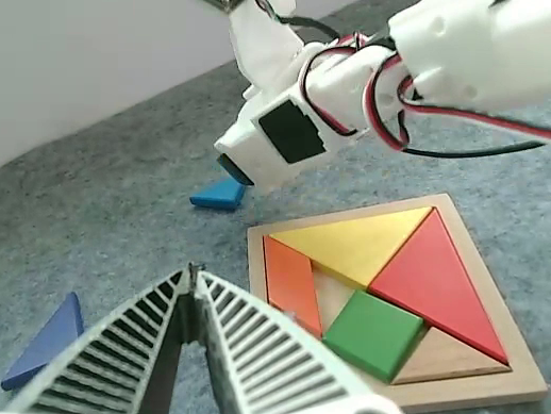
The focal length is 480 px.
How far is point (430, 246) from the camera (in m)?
0.26
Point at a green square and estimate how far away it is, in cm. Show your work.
Location: (371, 335)
Edge pixels: (354, 365), (392, 306)
Apparent span = √((392 - 354)² + (365 - 306)²) = 70 px
Real span ≈ 3.6 cm
Depth = focal length × real span / apparent span = 480 × 3.6 / 70 = 24.7 cm
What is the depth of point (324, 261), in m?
0.27
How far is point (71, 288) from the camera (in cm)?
31.7
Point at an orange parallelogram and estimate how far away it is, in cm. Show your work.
Location: (289, 284)
Edge pixels: (267, 290), (312, 283)
Apparent span = √((312 - 267)² + (290 - 283)²) = 46 px
Real span ≈ 2.5 cm
Depth = focal length × real span / apparent span = 480 × 2.5 / 46 = 26.1 cm
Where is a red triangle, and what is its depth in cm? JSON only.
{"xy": [433, 284], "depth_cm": 24.0}
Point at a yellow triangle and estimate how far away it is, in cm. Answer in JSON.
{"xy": [359, 246], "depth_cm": 26.9}
